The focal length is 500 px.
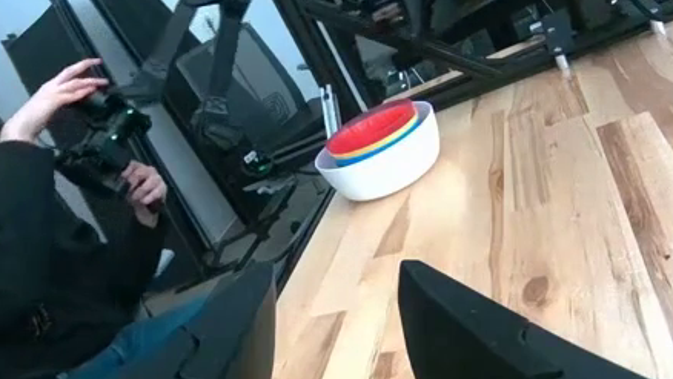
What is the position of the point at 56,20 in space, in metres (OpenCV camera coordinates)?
(-1.437, -0.867, 2.448)

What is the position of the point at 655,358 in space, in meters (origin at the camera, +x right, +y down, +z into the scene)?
(0.167, 0.089, 0.274)

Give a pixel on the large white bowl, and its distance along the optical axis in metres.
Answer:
(387, 171), 0.580 metres

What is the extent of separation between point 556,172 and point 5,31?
127.32 inches

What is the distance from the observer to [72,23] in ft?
8.10

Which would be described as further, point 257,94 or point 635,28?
point 257,94

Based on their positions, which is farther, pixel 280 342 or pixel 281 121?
pixel 281 121

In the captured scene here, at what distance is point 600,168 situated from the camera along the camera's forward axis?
0.44 m

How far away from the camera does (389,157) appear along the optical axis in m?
0.57

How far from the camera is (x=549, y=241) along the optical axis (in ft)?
1.29

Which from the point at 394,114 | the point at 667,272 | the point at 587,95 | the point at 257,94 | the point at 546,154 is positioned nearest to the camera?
the point at 667,272

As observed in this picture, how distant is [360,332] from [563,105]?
0.36 meters

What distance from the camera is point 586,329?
0.31m

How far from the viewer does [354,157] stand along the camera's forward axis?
587mm

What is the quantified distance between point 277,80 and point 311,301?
8.750ft

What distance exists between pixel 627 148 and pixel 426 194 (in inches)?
7.57

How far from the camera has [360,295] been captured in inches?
17.86

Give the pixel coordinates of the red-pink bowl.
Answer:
(372, 129)

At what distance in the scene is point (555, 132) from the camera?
21.20 inches
